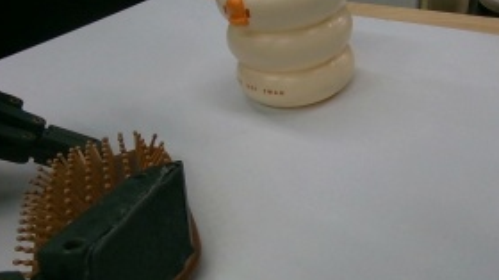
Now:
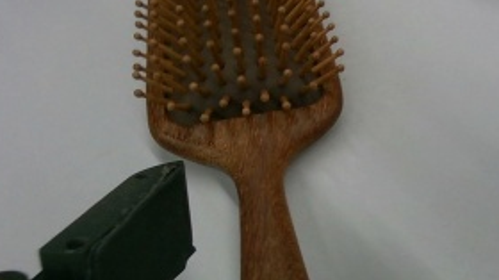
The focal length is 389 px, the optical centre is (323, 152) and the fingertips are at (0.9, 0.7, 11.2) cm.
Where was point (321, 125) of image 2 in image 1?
[184, 275]
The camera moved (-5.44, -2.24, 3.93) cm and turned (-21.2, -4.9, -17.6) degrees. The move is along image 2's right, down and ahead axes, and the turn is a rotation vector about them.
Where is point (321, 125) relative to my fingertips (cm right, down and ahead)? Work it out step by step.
In image 1: (184, 275)
Lens distortion: small
Corrected for the turn = (184, 275) rotated by (21.2, 4.9, 17.6) degrees = (216, 88)
Shift in x = 216 - 321 = -105 px
Pixels from centre = 216 - 323 = -107 px
Depth = (focal length · move right - pixels from centre · move ahead) / shift = (389 · (-5.44) - (-107) · 3.93) / (-105) = (-2116.16 - (-420.51)) / (-105) = -1695.65 / (-105) = 16.1 cm
Right of the camera = (x - centre x) · depth / focal length = (321 - 323) · 16.1 / 389 = -0.1 cm
Down from the camera = (y - centre y) · depth / focal length = (125 - 152) · 16.1 / 389 = -1.1 cm
Offset = (right, down, depth) - fingertips = (-0.1, -1.1, 16.1) - (0.9, 0.7, 11.2) = (-1.0, -1.8, 4.9) cm
Would closing now pinch that exact spot? no
